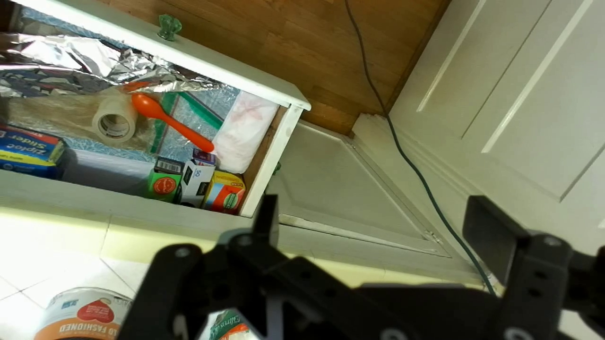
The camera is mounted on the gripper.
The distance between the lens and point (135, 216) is 19.0 in.
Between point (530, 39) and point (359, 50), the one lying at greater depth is point (359, 50).
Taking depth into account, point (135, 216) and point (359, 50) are 43.9 in apart.
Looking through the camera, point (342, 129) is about 59.0 in away.
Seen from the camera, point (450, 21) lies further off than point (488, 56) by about 7.9 in.
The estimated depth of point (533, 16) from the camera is 40.1 in.
